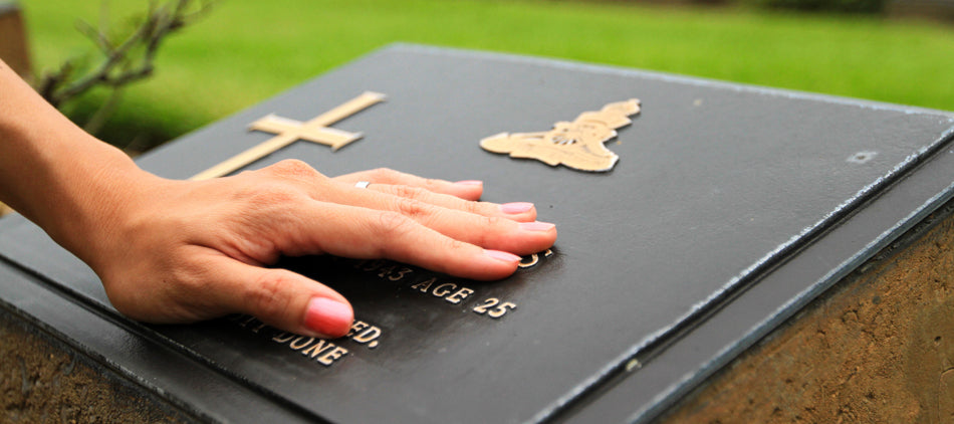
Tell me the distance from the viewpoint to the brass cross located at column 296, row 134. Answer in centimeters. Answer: 53.3cm.
